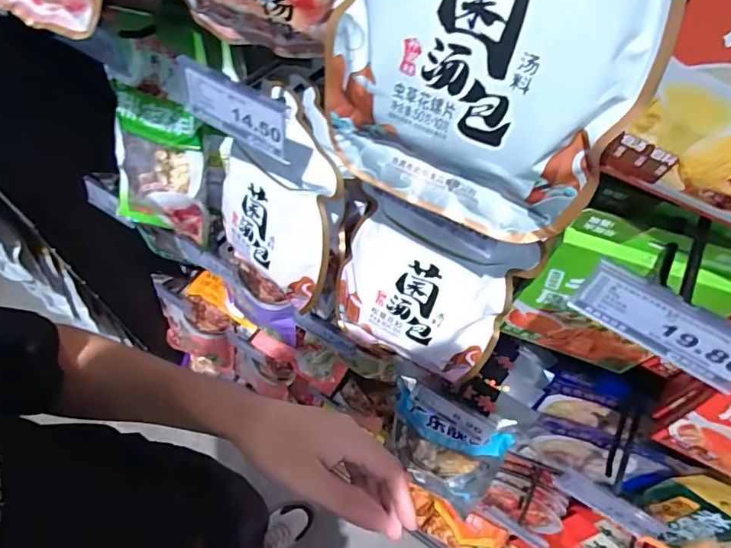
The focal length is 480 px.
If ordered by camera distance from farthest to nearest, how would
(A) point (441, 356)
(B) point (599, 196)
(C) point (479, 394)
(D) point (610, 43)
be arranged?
(C) point (479, 394) > (A) point (441, 356) > (B) point (599, 196) > (D) point (610, 43)

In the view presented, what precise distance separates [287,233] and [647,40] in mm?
329

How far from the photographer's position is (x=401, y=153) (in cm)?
30.0

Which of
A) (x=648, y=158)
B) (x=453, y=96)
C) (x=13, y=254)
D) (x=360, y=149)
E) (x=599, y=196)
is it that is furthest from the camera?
(x=13, y=254)

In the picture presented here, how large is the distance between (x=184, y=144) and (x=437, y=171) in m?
0.300

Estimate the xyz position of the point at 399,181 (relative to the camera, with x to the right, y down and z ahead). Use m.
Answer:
(0.022, -0.059, 0.303)

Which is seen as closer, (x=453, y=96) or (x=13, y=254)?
(x=453, y=96)

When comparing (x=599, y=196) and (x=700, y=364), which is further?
(x=599, y=196)

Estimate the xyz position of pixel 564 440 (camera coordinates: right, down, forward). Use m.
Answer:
(0.262, 0.219, 0.646)

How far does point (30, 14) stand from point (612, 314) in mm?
444

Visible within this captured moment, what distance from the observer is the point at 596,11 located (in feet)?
0.656

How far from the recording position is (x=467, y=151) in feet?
0.855

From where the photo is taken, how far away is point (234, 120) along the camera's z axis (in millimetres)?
363

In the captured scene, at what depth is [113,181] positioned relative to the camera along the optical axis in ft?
2.541

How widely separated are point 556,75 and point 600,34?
2.3cm

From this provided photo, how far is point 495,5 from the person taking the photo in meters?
0.213

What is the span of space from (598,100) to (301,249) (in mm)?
302

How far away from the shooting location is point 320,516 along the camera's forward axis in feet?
4.235

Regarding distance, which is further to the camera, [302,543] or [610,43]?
[302,543]

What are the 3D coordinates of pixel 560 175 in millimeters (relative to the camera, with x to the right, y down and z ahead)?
(103, -52, 256)

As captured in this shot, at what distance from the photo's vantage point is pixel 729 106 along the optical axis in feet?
0.753

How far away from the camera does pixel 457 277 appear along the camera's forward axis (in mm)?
415

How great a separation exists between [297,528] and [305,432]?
105.9 centimetres
